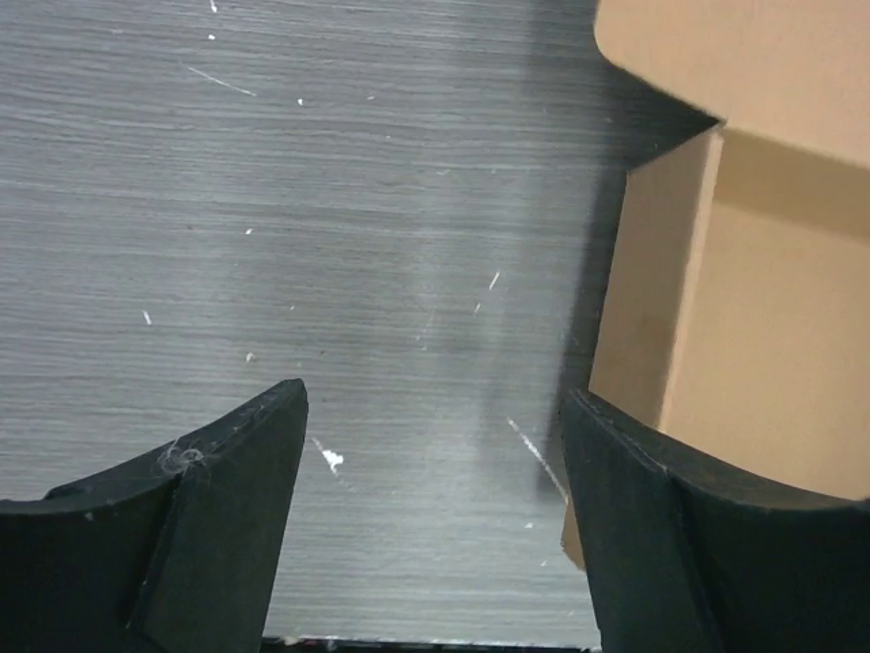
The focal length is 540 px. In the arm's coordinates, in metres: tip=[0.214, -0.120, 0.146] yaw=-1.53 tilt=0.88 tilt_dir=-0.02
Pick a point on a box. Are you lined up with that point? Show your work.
Box: at (736, 332)
Spot straight below the gripper: (413, 359)
Offset right in the picture ≈ 0.178 m
Offset up in the picture ≈ 0.016 m
Picture right, in the arm's axes = (cos(yaw), sin(yaw)) = (cos(-1.53), sin(-1.53)) = (0.041, -0.999)
Picture up, in the arm's axes = (-sin(yaw), cos(yaw)) = (0.999, 0.041)
Move = offset right × picture right + offset up × picture up = 0.178 × (0.041, -0.999) + 0.016 × (0.999, 0.041) = (0.023, -0.177) m
Target = tip + move = (0.214, -0.120) + (0.023, -0.177) = (0.237, -0.297) m
Length of the move = √(0.023² + (-0.177)²) = 0.178 m
Lined up (within 0.02 m)? 0.178 ≥ 0.02, so no
